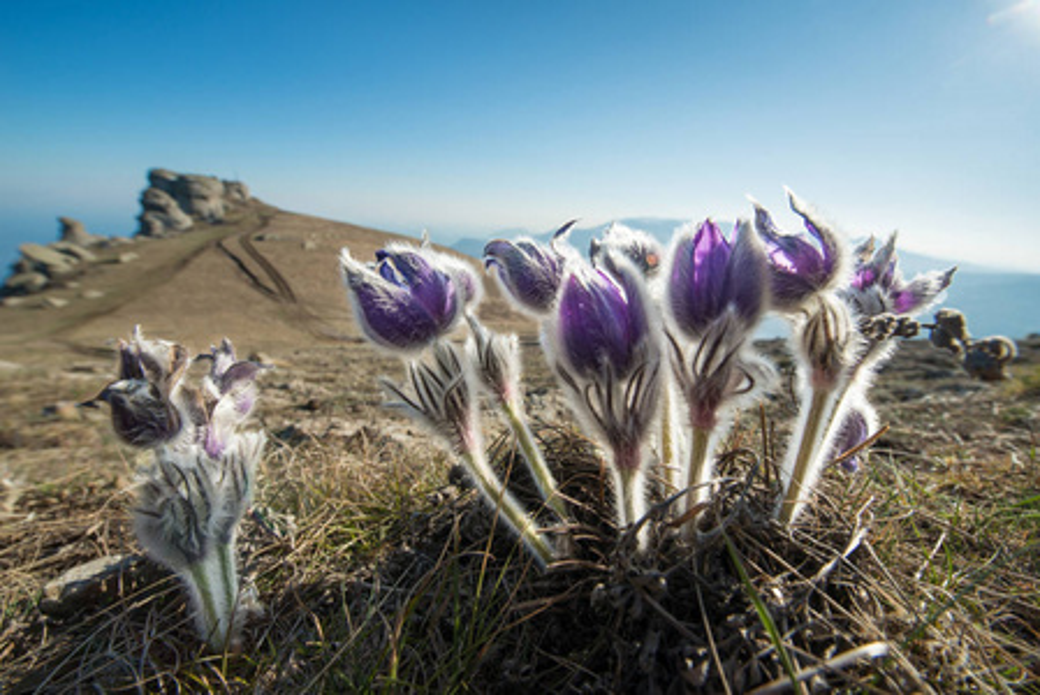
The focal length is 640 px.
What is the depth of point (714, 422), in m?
0.195
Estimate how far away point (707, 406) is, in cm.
19.4
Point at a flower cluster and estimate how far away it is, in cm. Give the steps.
Pixel: (649, 350)
Edges: (376, 341), (918, 327)
Span in pixels = sqrt((918 - 376)^2 + (341 - 327)^2) = 542 px
Actual span: about 17.2 cm
Depth = focal length * actual span / span in pixels = 640 * 17.2 / 542 = 20.3 cm
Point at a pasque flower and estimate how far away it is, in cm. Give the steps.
Pixel: (191, 469)
Edges: (170, 344), (221, 649)
Span in pixels = sqrt((221 - 170)^2 + (649 - 344)^2) = 309 px
Actual span: about 11.1 cm
Depth = focal length * actual span / span in pixels = 640 * 11.1 / 309 = 23.0 cm
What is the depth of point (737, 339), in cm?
18.6
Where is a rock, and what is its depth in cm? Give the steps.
Pixel: (84, 584)
Edges: (40, 608), (135, 557)
Span in pixels = sqrt((135 - 40)^2 + (608 - 557)^2) = 108 px
Actual span: about 4.6 cm
Depth = focal length * actual span / span in pixels = 640 * 4.6 / 108 = 27.3 cm
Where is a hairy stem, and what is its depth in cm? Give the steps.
Pixel: (809, 452)
Edges: (786, 524), (828, 390)
Span in pixels = sqrt((828 - 786)^2 + (524 - 390)^2) = 140 px
Actual span: about 4.9 cm
Depth = focal length * actual span / span in pixels = 640 * 4.9 / 140 = 22.4 cm
